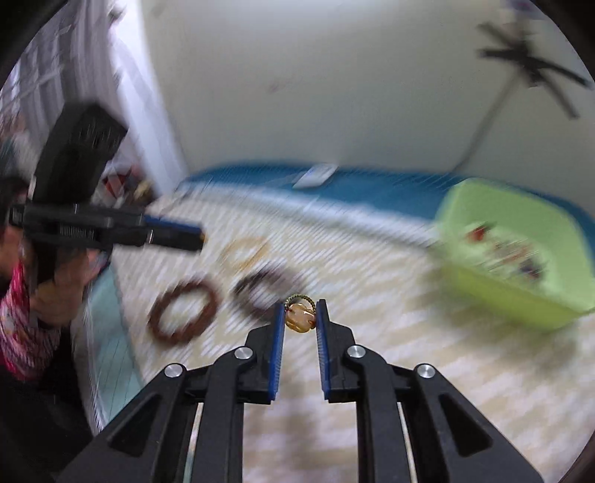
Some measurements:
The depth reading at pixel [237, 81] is 42.8 cm.
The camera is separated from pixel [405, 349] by 13.9 cm.
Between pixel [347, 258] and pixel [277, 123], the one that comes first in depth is pixel [347, 258].
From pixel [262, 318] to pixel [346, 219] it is 16.7 cm.
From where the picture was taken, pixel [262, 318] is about 19.2 cm away.
